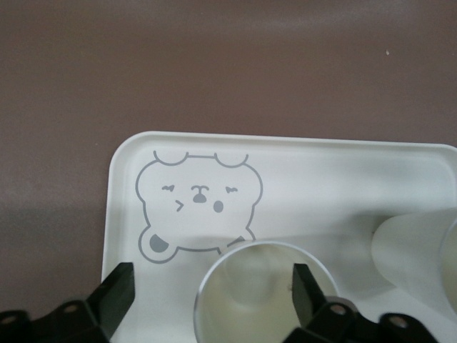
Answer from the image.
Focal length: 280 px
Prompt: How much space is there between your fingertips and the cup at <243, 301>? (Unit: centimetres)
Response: 6.6 centimetres

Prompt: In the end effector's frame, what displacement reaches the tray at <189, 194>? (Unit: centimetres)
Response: 2.3 centimetres left, 4.0 centimetres up and 6.6 centimetres forward

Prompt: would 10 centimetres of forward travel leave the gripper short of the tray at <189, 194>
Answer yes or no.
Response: no

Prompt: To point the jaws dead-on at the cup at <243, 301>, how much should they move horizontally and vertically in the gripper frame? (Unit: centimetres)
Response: 2.0 centimetres right and 4.1 centimetres down

